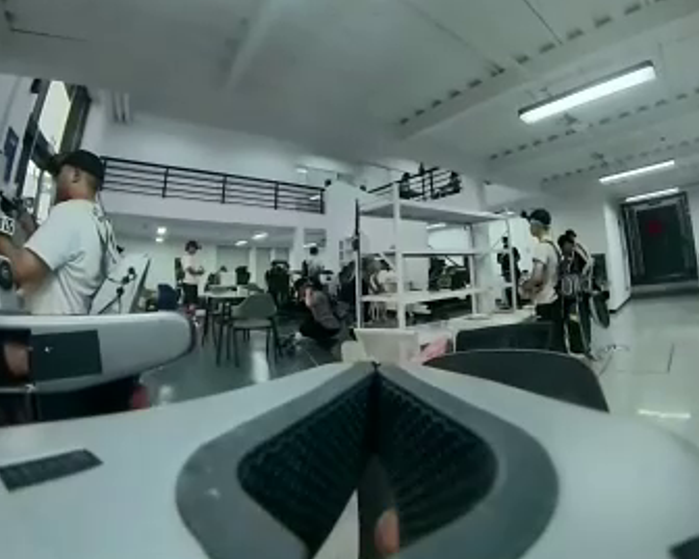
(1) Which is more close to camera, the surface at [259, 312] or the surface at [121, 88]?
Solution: The surface at [121, 88]
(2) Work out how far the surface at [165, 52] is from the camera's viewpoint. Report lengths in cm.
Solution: 187 cm
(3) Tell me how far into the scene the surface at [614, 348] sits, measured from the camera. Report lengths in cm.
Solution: 328 cm
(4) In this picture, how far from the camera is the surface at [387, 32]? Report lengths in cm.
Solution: 175 cm
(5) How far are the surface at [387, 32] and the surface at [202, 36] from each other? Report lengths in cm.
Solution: 137 cm
